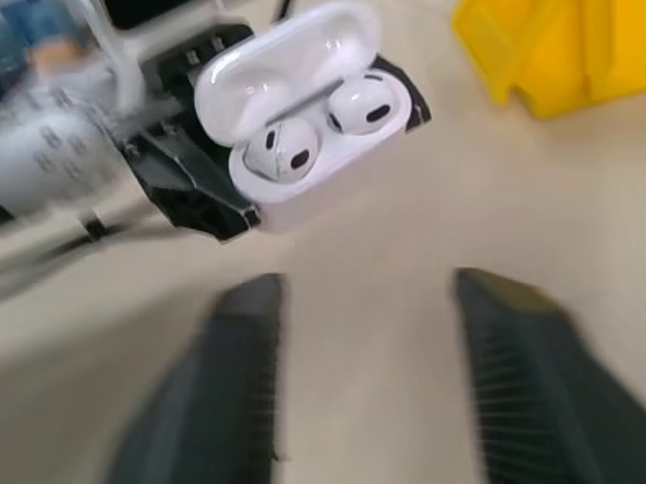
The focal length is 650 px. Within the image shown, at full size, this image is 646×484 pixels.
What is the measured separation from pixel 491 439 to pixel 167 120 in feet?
0.61

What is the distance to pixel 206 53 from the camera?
0.800 feet

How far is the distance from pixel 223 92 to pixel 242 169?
0.070ft

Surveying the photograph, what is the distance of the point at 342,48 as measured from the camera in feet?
0.58

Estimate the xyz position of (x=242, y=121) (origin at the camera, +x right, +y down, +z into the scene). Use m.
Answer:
(-0.021, -0.032, 0.174)

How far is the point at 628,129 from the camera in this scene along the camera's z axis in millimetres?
345

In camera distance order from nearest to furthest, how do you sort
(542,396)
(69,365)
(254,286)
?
1. (542,396)
2. (254,286)
3. (69,365)

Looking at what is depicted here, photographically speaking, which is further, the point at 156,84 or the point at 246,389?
the point at 156,84

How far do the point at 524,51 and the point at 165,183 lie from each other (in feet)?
0.73

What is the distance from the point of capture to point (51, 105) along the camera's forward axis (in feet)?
0.98

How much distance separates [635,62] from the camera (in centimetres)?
35.9

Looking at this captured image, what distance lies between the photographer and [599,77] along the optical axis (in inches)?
14.24

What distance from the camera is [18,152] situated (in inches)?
11.41

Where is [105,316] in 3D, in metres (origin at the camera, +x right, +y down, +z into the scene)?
(-0.118, 0.041, 0.354)

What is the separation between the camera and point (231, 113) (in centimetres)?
17.3

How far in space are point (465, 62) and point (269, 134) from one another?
0.32 meters

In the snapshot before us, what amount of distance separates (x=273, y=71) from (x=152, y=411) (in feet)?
0.40

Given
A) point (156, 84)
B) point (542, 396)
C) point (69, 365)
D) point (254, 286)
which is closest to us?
point (542, 396)

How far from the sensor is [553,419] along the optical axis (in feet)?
0.21

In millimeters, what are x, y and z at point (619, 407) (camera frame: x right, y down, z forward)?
(30, 17, 65)

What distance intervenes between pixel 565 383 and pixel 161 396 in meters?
0.04
